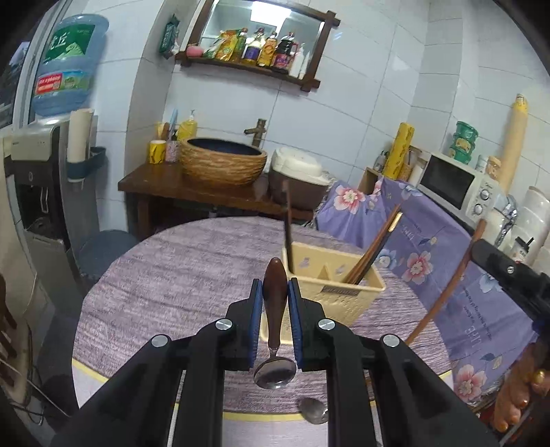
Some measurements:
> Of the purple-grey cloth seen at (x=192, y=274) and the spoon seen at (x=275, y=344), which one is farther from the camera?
purple-grey cloth
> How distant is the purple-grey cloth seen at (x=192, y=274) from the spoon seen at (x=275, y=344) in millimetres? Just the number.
302
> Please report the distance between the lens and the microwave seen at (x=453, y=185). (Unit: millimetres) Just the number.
713
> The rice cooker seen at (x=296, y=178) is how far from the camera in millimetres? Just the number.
719
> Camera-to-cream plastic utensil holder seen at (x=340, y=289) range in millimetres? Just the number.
238
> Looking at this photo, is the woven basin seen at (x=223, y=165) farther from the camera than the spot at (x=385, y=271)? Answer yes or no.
Yes.
